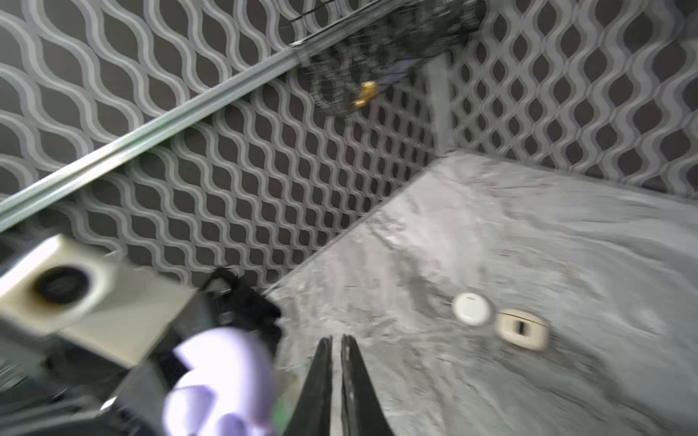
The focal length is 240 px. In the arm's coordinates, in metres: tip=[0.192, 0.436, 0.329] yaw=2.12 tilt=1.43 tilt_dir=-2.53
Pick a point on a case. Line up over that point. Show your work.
Case: at (534, 336)
Going straight down, the gripper lands: below the image
Offset right in the image ≈ 0.172 m
Offset up in the image ≈ 0.122 m
Image right, in the arm's axes = (cos(yaw), sin(yaw)) = (cos(2.12), sin(2.12)) = (-0.522, 0.853)
Image up, in the arm's axes = (-sin(yaw), cos(yaw)) = (-0.853, -0.522)
Move = offset right * image right + offset up * image up = 0.172 * (-0.522, 0.853) + 0.122 * (-0.853, -0.522) = (-0.194, 0.083) m
New position = tip + move = (0.192, 0.436) + (-0.194, 0.083) = (-0.002, 0.519) m
Distance to move = sqrt((-0.194)^2 + 0.083^2) = 0.211 m
Lined up to begin with (within 0.02 m)? 0.211 >= 0.02, so no
